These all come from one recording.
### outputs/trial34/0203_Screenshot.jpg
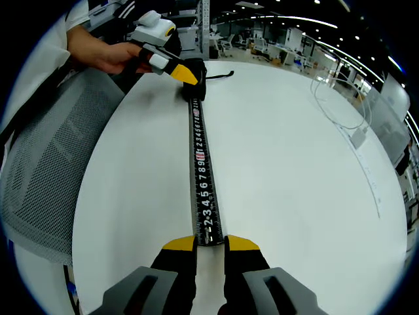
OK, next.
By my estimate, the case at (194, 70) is 22.0 cm from the camera.
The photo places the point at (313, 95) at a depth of 34.5 cm.
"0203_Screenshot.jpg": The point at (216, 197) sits 14.6 cm from the camera.
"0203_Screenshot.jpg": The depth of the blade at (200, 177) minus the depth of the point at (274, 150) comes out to -3.7 cm.
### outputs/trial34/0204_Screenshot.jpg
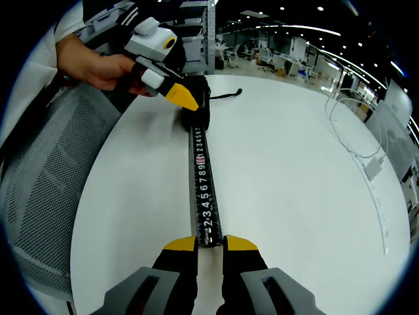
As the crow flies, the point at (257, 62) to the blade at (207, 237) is 491.4 cm.
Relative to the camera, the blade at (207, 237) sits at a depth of 10.9 cm.
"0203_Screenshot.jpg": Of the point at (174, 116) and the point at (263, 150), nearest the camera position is the point at (263, 150).
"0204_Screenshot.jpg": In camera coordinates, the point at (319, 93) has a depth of 45.2 cm.
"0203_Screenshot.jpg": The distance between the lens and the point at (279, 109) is 25.7 cm.
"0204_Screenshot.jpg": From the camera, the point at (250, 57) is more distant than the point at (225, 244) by 345.0 cm.
